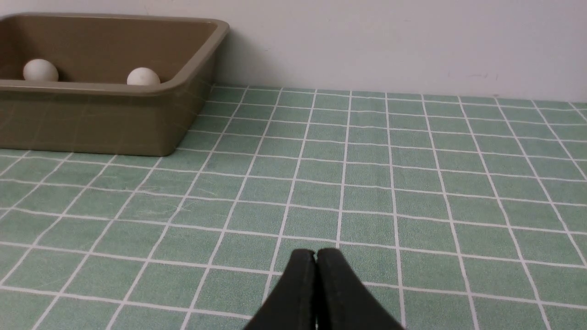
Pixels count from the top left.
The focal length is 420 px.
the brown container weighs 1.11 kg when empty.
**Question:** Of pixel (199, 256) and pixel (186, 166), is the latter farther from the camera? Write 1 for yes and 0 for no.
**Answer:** 1

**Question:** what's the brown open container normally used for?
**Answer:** holding or storing things

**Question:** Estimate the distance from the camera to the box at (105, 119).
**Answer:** about 40.4 centimeters

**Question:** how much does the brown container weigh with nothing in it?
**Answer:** it weighs 1.11 kg when empty.

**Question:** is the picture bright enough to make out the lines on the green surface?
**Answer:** yes, the lighting is bright enough that the pale grid lines show up clearly.

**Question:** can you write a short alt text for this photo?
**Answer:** a brown open container with two white round objects in it sits on a green surface with a pale grid, with dark gripper fingers at the bottom edge.

